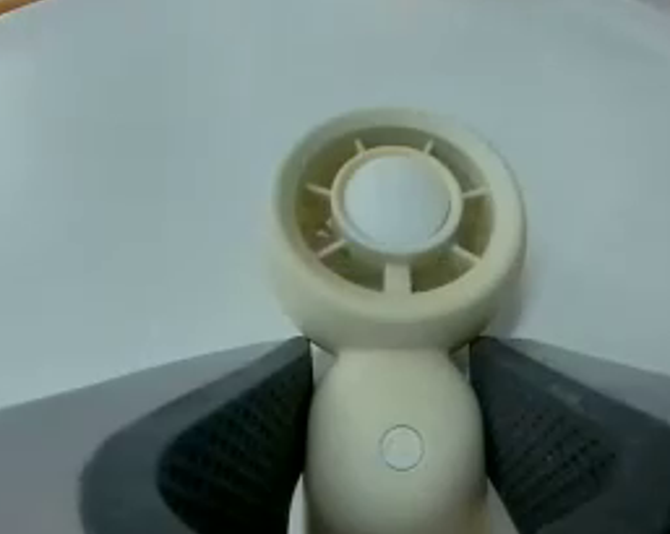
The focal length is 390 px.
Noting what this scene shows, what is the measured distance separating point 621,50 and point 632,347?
0.285 metres

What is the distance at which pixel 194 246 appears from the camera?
0.463 ft

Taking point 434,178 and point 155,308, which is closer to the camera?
point 434,178

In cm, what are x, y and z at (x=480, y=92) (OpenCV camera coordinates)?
(8.4, -9.7, 19.8)

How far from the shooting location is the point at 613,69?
0.749ft

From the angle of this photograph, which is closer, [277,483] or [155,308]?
[277,483]

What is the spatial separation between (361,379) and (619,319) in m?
0.102

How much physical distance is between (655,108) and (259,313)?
0.280 metres

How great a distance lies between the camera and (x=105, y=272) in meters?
0.134

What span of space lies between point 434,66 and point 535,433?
0.682 ft

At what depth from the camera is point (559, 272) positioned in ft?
0.450

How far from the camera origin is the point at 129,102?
0.181 m

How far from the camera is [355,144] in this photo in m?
0.102

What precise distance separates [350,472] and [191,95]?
18.2 cm

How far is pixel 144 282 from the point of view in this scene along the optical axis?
0.435 feet

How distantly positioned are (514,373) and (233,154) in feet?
0.452

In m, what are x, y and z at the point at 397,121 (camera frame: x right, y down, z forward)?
(0.017, -0.039, 0.100)

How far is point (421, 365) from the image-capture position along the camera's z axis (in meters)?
0.091

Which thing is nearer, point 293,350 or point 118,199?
point 293,350

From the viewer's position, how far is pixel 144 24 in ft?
0.730

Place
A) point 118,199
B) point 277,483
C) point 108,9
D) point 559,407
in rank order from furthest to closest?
point 108,9
point 118,199
point 277,483
point 559,407

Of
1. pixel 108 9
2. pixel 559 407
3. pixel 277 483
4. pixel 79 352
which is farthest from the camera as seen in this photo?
pixel 108 9

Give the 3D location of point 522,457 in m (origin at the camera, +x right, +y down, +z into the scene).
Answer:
(0.038, 0.043, 0.079)
